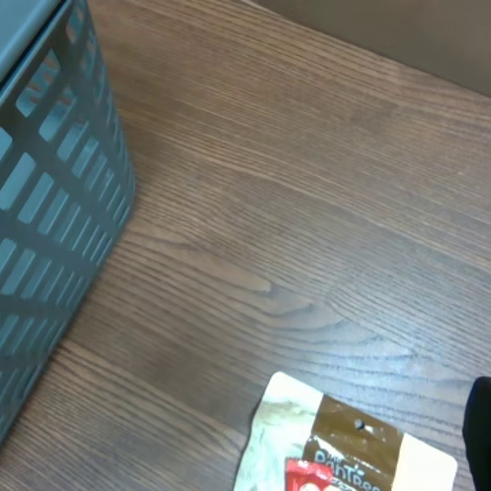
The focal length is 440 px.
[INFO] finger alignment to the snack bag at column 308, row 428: 6.7 centimeters right / 21.1 centimeters down
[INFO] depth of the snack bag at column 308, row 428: 35.0 centimeters
